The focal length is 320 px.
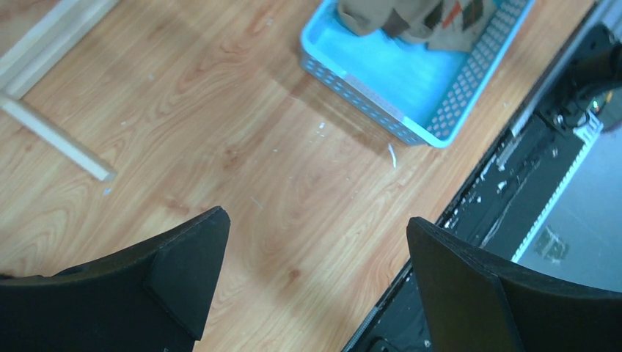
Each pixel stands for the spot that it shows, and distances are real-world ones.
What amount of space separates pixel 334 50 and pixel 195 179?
248 millimetres

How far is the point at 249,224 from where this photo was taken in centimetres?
40.2

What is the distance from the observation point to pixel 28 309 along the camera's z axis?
49 mm

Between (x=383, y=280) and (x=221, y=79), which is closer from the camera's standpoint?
(x=221, y=79)

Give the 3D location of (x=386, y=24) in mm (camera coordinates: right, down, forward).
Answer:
(96, -212, 431)

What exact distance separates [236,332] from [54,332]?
0.380 metres

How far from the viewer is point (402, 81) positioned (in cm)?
44.4

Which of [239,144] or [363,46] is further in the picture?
[363,46]

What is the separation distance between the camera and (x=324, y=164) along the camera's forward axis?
42.3 centimetres

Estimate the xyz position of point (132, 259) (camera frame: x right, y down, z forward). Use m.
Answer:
(-0.051, 0.022, 0.087)

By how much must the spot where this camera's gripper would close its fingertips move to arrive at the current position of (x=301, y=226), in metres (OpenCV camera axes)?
(-0.020, 0.043, 0.265)

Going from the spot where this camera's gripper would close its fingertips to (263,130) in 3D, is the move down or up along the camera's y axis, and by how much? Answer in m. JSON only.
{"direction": "up", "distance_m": 0.081}

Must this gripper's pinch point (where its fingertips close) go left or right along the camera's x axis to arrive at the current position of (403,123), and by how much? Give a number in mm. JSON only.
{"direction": "right", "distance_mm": 98}

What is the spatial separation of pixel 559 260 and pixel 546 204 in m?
0.090

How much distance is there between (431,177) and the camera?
45.3 centimetres

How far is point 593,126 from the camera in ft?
1.674

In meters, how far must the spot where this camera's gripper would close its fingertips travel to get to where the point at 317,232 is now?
0.274

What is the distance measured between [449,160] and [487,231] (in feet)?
0.393

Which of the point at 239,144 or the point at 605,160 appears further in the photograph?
the point at 605,160

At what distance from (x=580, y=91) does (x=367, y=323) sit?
1.564 feet

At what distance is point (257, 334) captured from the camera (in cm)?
40.0

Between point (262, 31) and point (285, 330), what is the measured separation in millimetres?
389

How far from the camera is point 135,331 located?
77 millimetres

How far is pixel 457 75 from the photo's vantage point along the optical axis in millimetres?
453

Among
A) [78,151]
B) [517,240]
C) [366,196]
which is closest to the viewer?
[78,151]

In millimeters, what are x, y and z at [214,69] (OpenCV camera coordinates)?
(-129, -139, 399)

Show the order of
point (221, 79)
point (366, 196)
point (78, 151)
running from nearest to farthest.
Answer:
1. point (78, 151)
2. point (221, 79)
3. point (366, 196)
